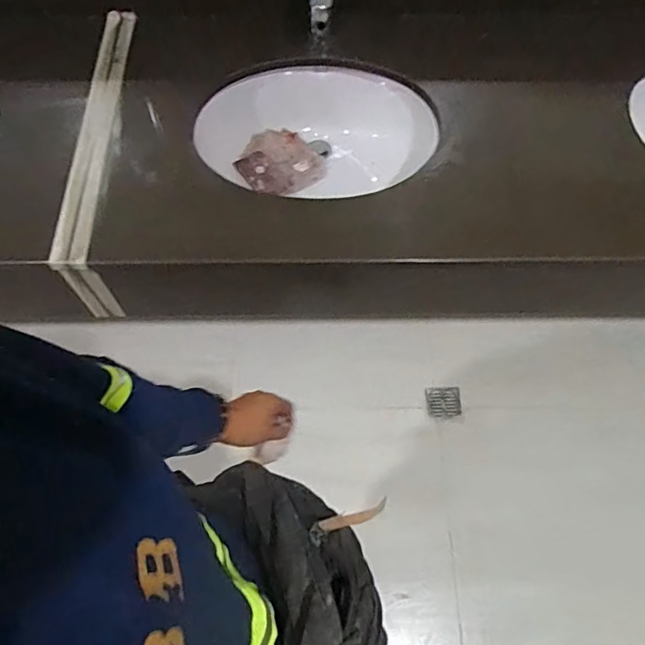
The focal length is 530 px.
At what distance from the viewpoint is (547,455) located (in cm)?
150.7

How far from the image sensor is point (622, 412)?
1541 mm

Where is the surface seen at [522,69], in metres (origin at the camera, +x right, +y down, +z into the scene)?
(0.479, -0.606, 1.271)

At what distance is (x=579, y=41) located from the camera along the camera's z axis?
1.210 m

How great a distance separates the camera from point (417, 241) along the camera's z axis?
84.6 cm

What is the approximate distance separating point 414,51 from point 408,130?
0.839ft

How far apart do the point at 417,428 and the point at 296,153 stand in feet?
2.795

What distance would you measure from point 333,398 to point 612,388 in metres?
0.818

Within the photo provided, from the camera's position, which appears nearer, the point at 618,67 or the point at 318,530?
the point at 318,530

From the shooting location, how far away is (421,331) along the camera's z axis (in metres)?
1.664

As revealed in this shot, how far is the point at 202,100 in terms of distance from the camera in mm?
1025

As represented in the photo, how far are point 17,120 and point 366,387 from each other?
3.643 feet

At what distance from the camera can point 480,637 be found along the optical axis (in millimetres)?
1332

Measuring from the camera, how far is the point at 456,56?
1221 millimetres

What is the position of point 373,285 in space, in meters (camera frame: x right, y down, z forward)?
(0.085, -0.062, 0.889)

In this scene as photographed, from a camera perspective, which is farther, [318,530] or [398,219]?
[398,219]

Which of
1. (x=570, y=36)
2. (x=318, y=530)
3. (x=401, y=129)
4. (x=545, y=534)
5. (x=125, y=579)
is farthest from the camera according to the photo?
(x=545, y=534)

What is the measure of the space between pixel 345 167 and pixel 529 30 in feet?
1.677

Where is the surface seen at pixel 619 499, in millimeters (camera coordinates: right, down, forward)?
(807, 481, 1458)

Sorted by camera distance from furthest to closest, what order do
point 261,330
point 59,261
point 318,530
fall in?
point 261,330 > point 59,261 > point 318,530

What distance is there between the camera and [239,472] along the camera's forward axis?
49.7 centimetres

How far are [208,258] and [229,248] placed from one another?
0.035m

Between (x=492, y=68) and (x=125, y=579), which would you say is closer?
(x=125, y=579)
